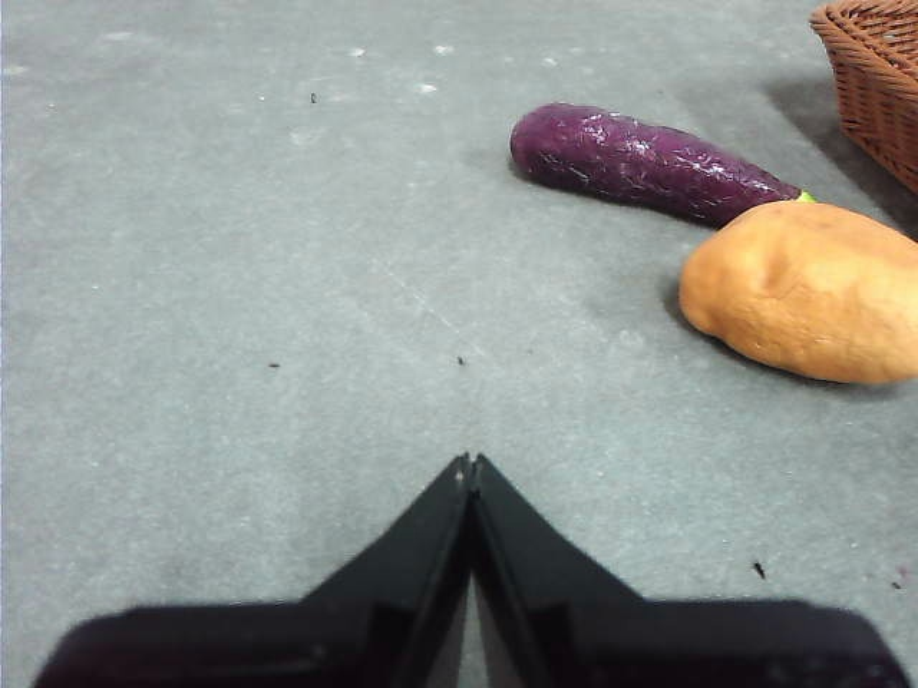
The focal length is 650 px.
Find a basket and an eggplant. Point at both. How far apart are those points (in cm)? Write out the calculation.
Basket: pixel (878, 108), depth: about 35.1 cm
Eggplant: pixel (588, 149), depth: about 32.8 cm
Offset in the image plane: about 16.2 cm
Depth offset = 35.1 - 32.8 = 2.3 cm
Straight-line distance = sqrt(offset in the image plane^2 + depth offset^2) = sqrt(16.2^2 + 2.3^2) = 16.4 cm
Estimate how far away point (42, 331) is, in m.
0.264
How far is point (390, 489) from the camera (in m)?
0.214
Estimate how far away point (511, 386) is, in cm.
24.8
